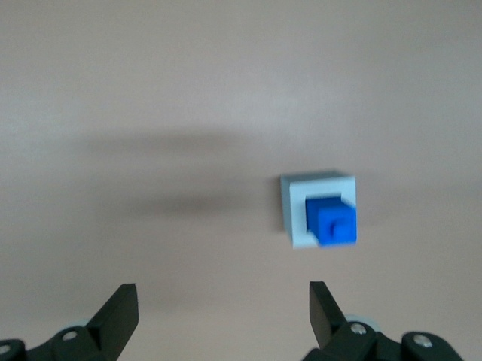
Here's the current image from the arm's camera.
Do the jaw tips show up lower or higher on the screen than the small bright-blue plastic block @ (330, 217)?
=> Lower
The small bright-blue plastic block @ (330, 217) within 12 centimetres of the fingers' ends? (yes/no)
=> No
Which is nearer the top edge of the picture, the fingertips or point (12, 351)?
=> The fingertips
